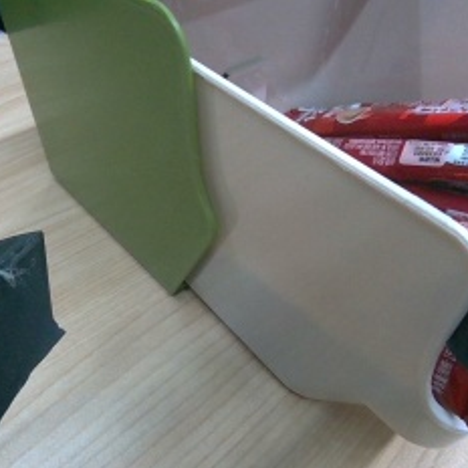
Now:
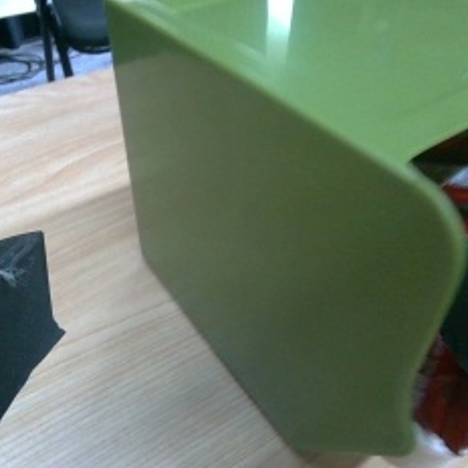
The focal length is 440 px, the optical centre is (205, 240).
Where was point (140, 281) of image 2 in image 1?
[50, 194]
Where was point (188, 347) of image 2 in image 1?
[92, 237]
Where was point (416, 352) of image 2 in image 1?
[190, 138]
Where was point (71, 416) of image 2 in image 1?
out of view
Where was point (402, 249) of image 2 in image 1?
[162, 59]
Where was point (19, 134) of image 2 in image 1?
out of view
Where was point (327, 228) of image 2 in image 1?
[132, 67]
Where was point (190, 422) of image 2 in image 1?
[92, 287]
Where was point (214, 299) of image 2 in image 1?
[100, 181]
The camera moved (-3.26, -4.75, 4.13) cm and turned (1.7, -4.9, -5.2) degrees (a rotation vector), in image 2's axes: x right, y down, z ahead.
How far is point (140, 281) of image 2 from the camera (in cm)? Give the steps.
In image 1: (50, 194)
Lens distortion: small
Without the rotation = (50, 194) rotated by (-1.7, 4.9, 5.2) degrees = (96, 196)
Shift in y = 196 - 281 = -85 px
Pixels from centre = 196 - 240 = -44 px
Depth = (focal length · move down - pixels from centre · move ahead) / shift = (440 · (-4.75) - (-44) · 4.13) / (-85) = (-2090 - (-181.72)) / (-85) = -1908.28 / (-85) = 22.5 cm
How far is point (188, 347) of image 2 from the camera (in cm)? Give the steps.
In image 1: (92, 237)
Lens distortion: small
Without the rotation = (92, 237) rotated by (-1.7, 4.9, 5.2) degrees = (131, 242)
Shift in y = 242 - 347 = -105 px
Pixels from centre = 242 - 240 = 2 px
Depth = (focal length · move down - pixels from centre · move ahead) / shift = (440 · (-4.75) - 2 · 4.13) / (-105) = (-2090 - 8.26) / (-105) = -2098.26 / (-105) = 20.0 cm
